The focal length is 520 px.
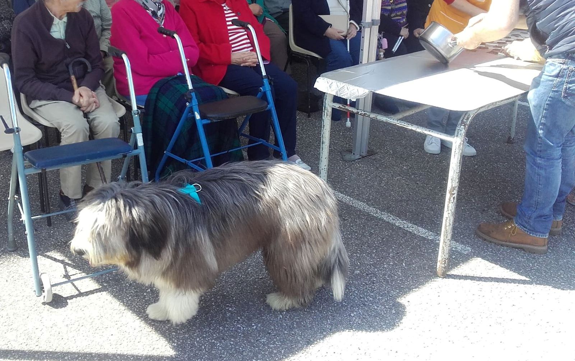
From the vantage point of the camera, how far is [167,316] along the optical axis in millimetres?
2518

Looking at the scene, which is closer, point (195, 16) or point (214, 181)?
point (214, 181)

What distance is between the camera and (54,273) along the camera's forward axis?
9.62 feet

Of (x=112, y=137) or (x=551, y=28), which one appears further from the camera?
(x=112, y=137)

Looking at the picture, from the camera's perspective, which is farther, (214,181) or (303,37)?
(303,37)

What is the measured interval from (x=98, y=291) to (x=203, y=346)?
0.76m

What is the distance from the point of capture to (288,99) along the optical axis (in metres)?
4.21

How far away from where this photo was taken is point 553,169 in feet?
9.81

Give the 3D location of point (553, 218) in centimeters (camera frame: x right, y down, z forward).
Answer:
(174, 25, 343)

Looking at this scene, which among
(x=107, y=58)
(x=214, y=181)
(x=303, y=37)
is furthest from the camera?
(x=303, y=37)

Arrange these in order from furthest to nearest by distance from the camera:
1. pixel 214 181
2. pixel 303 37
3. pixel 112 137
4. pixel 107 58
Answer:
1. pixel 303 37
2. pixel 107 58
3. pixel 112 137
4. pixel 214 181

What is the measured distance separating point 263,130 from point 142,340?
216cm

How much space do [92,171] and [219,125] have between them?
95 cm

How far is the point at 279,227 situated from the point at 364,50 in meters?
2.37

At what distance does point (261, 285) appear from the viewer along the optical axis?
9.43 feet

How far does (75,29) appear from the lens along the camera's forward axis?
3.41 meters

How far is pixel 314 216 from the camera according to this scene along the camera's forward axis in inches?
94.8

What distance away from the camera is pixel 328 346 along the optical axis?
2432 millimetres

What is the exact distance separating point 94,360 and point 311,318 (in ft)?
3.36

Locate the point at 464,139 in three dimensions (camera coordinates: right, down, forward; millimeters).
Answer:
(938, -216, 2768)

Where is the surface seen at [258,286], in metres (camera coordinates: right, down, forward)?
(-0.16, 0.58, 2.87)

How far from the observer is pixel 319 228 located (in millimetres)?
2428

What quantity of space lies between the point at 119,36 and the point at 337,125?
2437 mm
